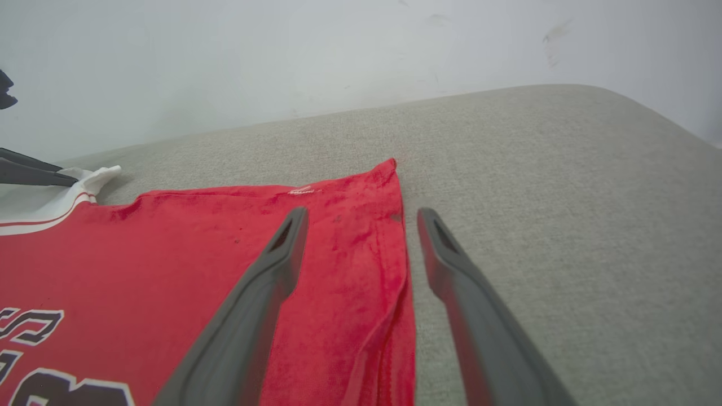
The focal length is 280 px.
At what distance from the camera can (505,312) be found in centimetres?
6.9

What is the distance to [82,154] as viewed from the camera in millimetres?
579

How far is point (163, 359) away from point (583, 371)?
0.205 metres

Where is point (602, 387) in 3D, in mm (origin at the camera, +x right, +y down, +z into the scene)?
(104, 80, 112)

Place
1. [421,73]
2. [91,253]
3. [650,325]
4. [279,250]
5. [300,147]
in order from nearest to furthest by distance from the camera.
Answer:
[279,250], [650,325], [91,253], [300,147], [421,73]

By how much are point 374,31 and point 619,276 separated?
0.453m

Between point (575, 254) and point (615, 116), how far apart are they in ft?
0.681

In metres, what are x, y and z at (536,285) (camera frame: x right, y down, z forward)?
(0.096, 0.045, 0.146)

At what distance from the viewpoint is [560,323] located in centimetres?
13.1

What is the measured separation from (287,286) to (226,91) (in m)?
0.525

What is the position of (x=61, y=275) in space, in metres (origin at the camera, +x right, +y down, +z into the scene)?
(-0.224, 0.056, 0.196)

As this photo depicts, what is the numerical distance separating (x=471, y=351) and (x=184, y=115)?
62.2 cm

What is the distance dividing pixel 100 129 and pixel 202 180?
1.567ft

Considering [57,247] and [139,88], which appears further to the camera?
[139,88]

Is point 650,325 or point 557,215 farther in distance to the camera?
point 557,215

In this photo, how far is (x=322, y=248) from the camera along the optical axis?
176 millimetres

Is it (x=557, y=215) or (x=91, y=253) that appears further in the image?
(x=91, y=253)

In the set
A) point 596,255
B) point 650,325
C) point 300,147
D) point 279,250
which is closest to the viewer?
point 279,250

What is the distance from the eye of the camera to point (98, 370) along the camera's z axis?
0.141 m

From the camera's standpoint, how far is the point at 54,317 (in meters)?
0.169

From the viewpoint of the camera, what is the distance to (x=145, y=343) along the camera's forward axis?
0.489ft

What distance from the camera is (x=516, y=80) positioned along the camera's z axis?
1.636ft

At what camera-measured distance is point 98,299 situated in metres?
0.175
